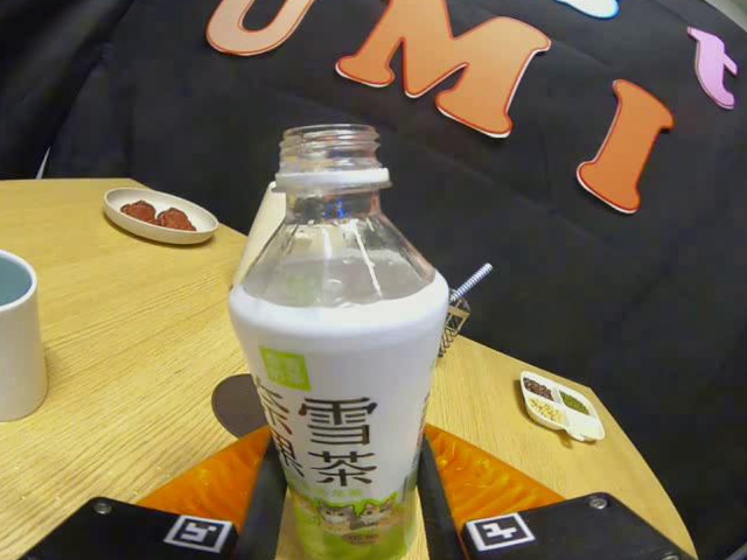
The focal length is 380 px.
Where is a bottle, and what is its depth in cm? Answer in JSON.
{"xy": [339, 294], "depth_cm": 8.0}
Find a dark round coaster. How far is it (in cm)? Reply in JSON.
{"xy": [235, 397], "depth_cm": 29.0}
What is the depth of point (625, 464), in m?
0.34
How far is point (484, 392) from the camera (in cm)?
43.0
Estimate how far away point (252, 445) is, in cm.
12.4
